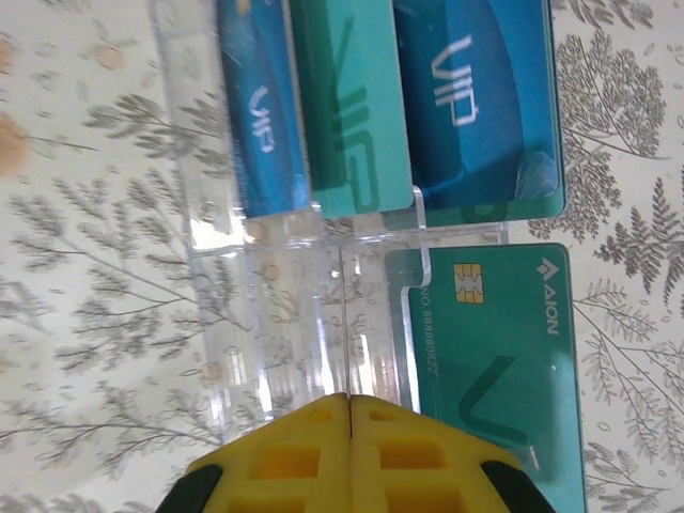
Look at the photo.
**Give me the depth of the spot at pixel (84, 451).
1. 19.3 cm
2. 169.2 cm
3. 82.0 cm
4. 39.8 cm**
1

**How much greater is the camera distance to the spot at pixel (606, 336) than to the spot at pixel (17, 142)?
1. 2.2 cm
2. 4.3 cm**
2

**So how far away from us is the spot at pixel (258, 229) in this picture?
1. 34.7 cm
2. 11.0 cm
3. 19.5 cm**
3

